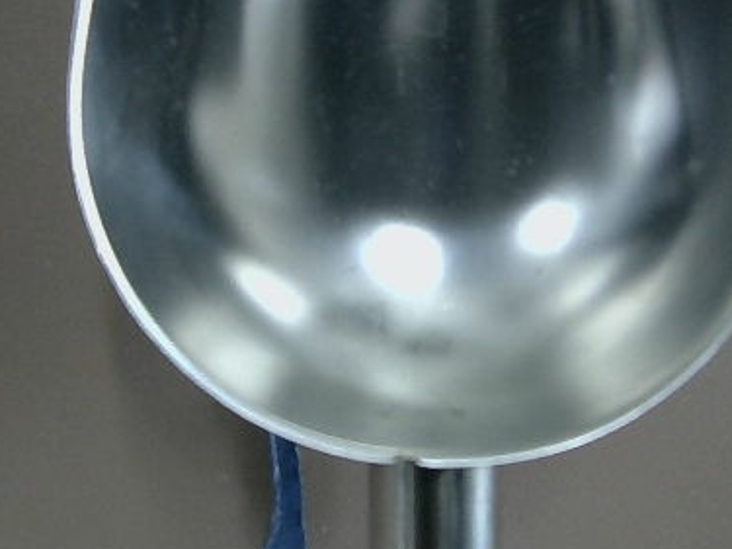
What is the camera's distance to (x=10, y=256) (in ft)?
0.582

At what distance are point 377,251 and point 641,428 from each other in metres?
0.090

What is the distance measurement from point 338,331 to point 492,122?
0.042m

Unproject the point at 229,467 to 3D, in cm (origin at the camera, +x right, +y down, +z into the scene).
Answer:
(-2.9, 4.0, 19.1)

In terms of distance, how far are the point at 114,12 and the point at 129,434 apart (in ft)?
0.297

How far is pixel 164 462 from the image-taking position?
0.190 metres

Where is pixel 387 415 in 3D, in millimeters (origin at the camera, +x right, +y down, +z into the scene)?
(3, 20, 127)

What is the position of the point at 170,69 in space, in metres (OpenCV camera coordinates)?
(-0.030, -0.032, 0.138)

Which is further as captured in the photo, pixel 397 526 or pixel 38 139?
pixel 38 139

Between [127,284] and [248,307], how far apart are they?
0.059 feet

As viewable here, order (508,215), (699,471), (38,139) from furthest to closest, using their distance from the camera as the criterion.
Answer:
(699,471) > (38,139) > (508,215)

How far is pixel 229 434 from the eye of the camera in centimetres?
19.0

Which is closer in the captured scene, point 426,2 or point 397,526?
point 397,526

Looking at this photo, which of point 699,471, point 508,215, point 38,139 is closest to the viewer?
point 508,215

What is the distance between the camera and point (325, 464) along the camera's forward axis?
192mm

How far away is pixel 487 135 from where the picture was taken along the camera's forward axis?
14.5 cm

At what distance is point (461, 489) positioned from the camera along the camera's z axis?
0.396ft

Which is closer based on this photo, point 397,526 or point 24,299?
point 397,526

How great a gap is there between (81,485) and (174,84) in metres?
0.094

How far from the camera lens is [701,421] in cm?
20.0

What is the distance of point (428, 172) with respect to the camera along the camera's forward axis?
145 millimetres

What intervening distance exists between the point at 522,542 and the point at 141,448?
0.085m

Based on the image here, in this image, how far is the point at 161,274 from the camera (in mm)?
133
